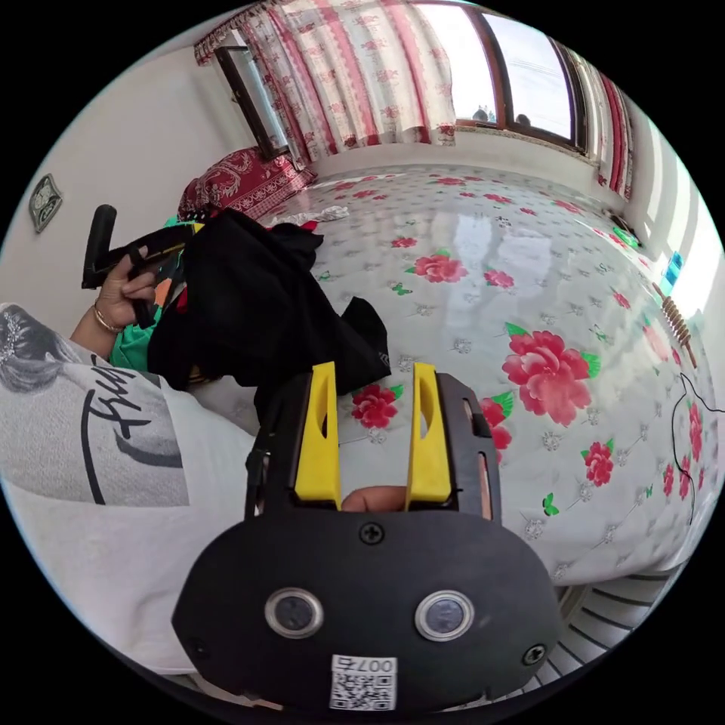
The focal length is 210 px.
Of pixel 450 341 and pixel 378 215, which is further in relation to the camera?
pixel 378 215

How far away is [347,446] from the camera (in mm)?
403

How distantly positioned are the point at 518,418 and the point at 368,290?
53.5 centimetres

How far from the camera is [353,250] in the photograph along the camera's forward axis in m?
0.790

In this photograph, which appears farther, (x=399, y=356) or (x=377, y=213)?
(x=377, y=213)

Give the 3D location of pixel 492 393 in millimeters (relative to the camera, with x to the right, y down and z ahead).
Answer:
(273, 52, 395)

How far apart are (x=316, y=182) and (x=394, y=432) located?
108.70 inches

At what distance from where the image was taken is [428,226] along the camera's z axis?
0.795 meters

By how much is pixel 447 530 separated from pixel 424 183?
1891 millimetres

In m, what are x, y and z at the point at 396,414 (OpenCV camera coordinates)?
(0.067, 0.094, 0.420)

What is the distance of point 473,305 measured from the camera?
20.55 inches

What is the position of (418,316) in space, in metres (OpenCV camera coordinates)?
(0.146, -0.139, 0.540)

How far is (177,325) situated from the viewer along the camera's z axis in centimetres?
57.3

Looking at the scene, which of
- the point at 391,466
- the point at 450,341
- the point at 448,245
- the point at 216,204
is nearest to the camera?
the point at 391,466

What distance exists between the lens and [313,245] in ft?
2.656

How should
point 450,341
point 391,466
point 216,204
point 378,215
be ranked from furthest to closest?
point 216,204, point 378,215, point 450,341, point 391,466

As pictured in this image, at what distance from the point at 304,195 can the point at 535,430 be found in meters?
2.436

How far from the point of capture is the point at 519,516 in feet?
0.851

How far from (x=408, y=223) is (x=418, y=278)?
17.54 inches

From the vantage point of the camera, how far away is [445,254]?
2.176ft

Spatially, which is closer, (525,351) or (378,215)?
(525,351)

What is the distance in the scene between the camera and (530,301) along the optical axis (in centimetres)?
48.8

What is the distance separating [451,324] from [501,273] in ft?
1.020
